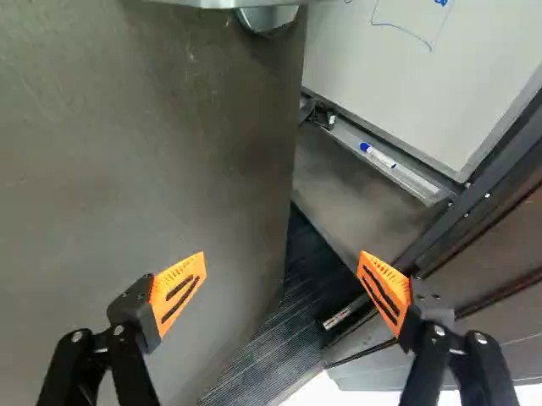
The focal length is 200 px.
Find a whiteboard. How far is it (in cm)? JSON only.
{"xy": [441, 74], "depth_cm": 41.6}
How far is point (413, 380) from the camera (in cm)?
8.2
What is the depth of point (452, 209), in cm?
48.6
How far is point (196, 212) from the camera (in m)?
0.249
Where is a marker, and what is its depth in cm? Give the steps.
Pixel: (384, 160)
Opposite edges: (360, 144), (394, 167)
Span in the image = sqrt((394 - 360)^2 + (167 - 144)^2) = 41 px
True span ≈ 12.4 cm
Depth = focal length * true span / span in the image = 200 * 12.4 / 41 = 60.5 cm
